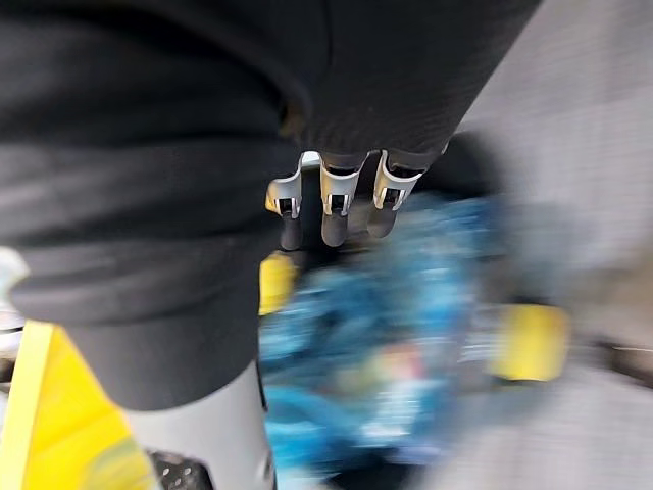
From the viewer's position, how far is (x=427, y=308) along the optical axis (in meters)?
0.369

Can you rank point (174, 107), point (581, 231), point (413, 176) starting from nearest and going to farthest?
point (174, 107) → point (413, 176) → point (581, 231)

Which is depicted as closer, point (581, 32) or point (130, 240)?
point (130, 240)

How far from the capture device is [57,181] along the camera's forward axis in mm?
42

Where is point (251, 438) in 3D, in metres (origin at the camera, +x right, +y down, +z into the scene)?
(-0.015, 0.041, 0.069)

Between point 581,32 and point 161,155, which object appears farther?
point 581,32

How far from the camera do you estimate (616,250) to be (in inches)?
18.08

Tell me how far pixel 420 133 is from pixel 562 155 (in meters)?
0.612

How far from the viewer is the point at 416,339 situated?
0.372 meters

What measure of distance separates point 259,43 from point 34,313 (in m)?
0.054

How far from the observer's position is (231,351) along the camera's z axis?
63 mm

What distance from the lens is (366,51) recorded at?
0.057 m

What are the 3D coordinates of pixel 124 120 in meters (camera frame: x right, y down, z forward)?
(-0.026, -0.018, 0.042)

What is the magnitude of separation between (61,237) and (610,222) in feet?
2.128

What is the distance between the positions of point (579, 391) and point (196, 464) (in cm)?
59.6

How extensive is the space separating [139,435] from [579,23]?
33.00 inches

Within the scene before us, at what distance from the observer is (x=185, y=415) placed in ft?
0.191

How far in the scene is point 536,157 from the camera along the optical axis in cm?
55.7

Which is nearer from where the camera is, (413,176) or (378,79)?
(378,79)

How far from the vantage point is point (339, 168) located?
0.412ft

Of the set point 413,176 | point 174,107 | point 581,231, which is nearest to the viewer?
point 174,107

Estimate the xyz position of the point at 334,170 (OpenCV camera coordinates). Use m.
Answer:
(0.007, -0.036, 0.128)

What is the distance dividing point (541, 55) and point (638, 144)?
0.250 meters
